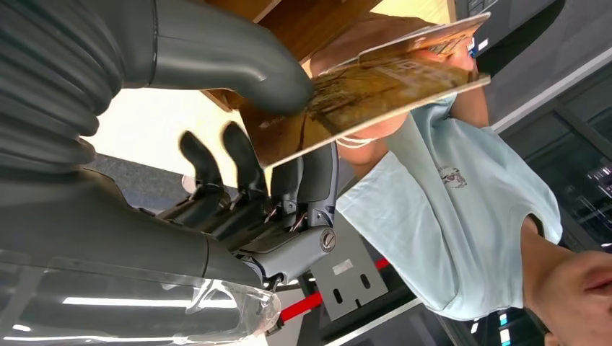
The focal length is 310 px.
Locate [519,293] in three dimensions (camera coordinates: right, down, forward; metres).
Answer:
(0.317, 0.171, 0.453)

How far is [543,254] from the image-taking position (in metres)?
0.45

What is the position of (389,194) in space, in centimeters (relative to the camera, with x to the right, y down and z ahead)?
(11.9, 2.5, 43.9)

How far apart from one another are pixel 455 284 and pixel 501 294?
0.08 m

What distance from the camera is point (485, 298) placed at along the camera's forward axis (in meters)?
0.43

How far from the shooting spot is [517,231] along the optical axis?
483mm

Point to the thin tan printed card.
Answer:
(374, 101)

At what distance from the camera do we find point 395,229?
0.44 m

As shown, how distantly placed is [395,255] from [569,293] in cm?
21.4

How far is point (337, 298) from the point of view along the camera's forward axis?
922mm

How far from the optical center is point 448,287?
42.7 cm

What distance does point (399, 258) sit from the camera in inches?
17.08

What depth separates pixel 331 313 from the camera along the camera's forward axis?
2.971ft

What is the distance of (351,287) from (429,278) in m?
0.53
